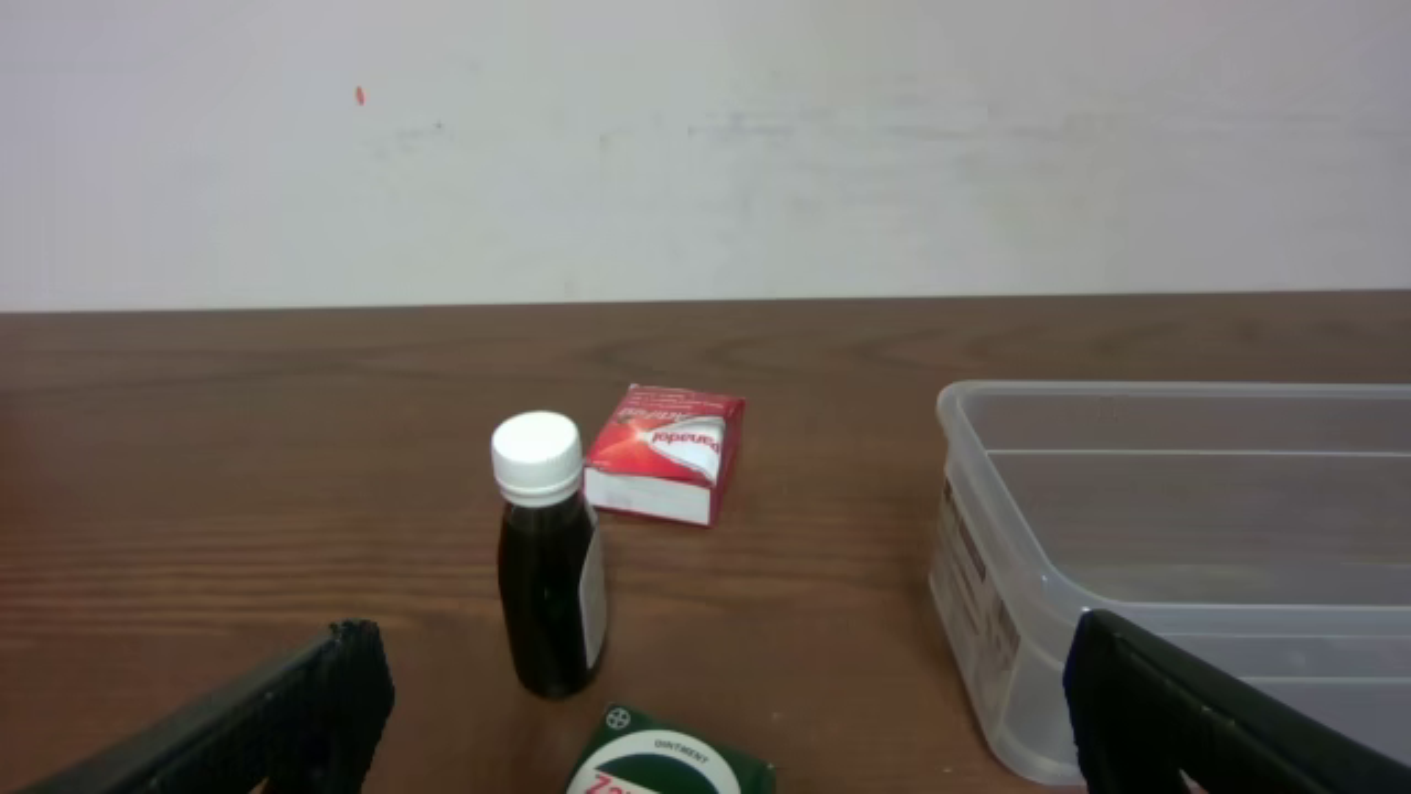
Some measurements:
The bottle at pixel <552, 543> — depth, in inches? Approx. 9.8 inches
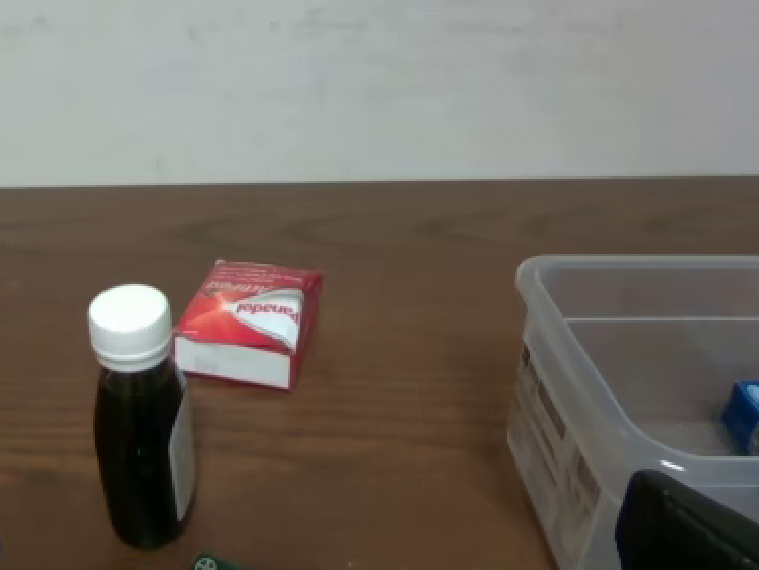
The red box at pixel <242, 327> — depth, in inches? Approx. 14.4 inches
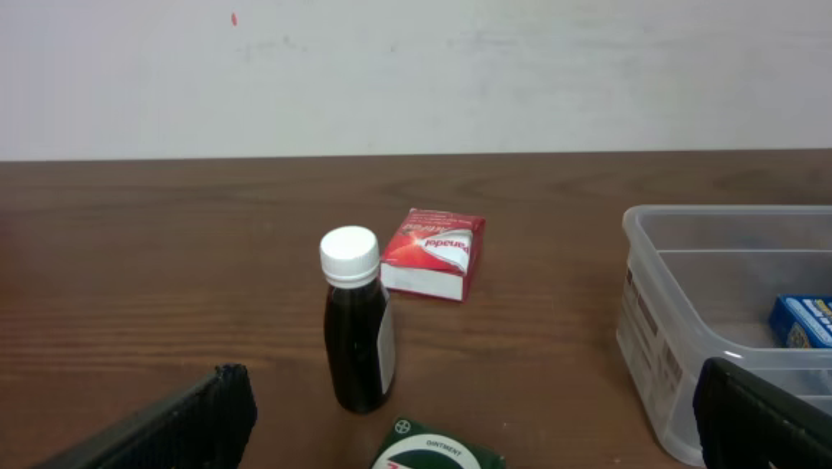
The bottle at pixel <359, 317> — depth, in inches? Approx. 9.8 inches
